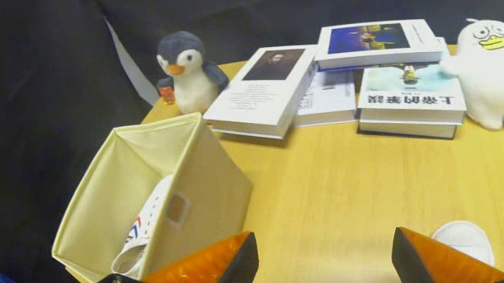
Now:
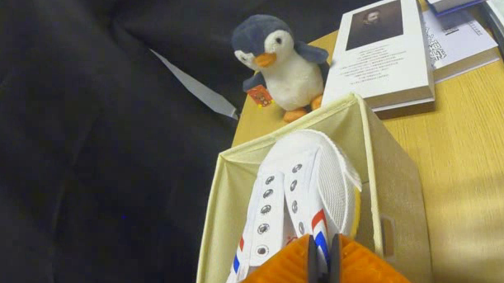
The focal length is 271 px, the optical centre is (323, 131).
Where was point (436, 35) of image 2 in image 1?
[315, 88]
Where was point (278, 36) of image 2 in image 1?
[190, 54]
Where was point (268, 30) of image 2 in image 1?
[185, 47]
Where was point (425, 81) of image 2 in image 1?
[275, 122]
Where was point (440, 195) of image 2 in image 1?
[258, 212]
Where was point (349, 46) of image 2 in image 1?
[245, 77]
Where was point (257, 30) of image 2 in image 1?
[177, 45]
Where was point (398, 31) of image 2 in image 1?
[283, 76]
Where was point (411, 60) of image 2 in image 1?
[275, 102]
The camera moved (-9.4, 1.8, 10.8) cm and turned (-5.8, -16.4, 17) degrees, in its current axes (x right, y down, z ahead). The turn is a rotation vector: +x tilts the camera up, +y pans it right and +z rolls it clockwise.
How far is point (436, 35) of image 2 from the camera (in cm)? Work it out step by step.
Same point in image 1: (315, 88)
Lens distortion: too large to triangulate
Depth by eye ≈ 40.6 cm
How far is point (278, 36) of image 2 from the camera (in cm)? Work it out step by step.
Same point in image 1: (190, 54)
Lens distortion: too large to triangulate
Depth by eye ≈ 40.7 cm
